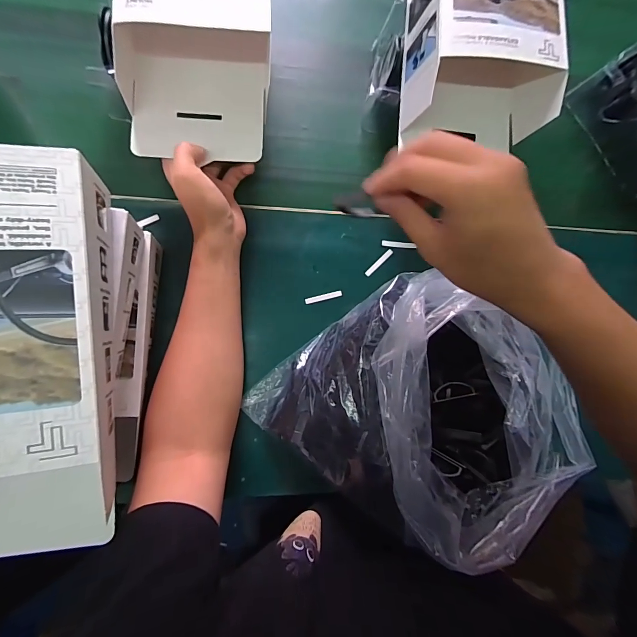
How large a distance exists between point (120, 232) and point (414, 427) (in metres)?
0.292

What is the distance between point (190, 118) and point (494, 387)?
42.5 centimetres

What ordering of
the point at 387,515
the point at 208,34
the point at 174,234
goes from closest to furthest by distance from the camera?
the point at 208,34, the point at 387,515, the point at 174,234

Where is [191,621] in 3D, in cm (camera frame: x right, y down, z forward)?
(-8.3, 19.9, 22.8)

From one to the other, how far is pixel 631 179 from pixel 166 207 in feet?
2.085

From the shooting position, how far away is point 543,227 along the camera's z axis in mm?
211

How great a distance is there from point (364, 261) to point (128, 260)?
26.3 centimetres

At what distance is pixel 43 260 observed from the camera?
0.186 m

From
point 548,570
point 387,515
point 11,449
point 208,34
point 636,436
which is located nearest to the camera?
point 11,449

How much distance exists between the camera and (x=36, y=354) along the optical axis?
18.4 centimetres

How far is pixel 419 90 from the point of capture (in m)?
0.361

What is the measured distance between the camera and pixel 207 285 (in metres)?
0.345

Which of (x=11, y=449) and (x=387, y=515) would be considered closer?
(x=11, y=449)

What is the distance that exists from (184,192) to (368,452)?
30.5cm

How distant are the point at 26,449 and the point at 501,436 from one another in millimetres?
394

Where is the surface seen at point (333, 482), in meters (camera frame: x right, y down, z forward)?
(0.015, 0.171, 0.365)

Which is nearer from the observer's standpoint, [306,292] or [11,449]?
[11,449]

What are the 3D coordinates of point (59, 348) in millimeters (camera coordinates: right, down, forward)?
(-140, 16, 189)

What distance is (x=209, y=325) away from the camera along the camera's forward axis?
1.136ft

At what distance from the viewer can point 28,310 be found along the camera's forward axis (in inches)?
7.29

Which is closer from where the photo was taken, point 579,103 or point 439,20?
point 439,20

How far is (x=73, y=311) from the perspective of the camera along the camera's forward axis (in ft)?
0.629

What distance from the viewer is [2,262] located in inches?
7.12
